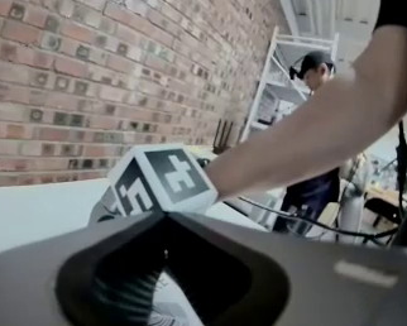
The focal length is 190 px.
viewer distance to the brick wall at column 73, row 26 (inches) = 15.7
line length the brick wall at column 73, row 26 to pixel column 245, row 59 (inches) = 56.1
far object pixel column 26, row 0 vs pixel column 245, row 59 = pixel column 245, row 59
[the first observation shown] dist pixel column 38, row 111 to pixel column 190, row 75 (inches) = 31.1
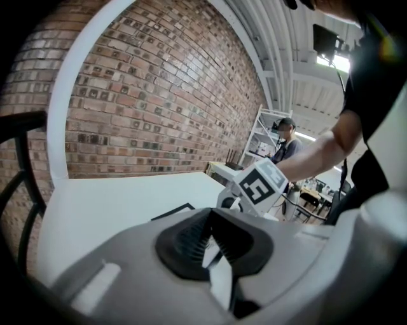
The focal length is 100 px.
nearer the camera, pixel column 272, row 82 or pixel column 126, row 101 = pixel column 126, row 101
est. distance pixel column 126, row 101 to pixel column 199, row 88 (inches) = 22.4
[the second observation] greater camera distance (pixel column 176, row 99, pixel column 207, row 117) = pixel column 207, row 117
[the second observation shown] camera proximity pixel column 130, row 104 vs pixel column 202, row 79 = pixel column 130, row 104
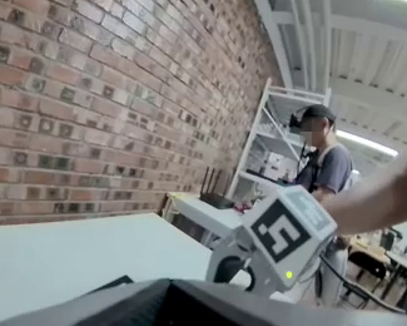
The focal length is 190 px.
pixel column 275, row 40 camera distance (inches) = 83.6
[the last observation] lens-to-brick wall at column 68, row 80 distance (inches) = 20.1
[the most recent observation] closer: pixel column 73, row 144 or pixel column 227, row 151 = pixel column 73, row 144
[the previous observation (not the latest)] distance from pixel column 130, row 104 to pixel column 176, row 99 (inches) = 12.5
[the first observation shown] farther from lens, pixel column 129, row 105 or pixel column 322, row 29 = pixel column 322, row 29
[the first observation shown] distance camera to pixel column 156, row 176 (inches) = 5.6
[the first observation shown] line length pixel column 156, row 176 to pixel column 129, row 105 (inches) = 27.4
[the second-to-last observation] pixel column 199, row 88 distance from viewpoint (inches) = 27.6
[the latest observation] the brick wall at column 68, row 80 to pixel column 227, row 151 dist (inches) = 56.2
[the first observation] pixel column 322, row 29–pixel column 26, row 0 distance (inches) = 153.5
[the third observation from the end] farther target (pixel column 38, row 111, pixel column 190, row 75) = pixel column 190, row 75
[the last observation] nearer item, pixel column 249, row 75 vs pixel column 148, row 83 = pixel column 148, row 83
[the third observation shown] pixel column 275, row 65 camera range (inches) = 96.3
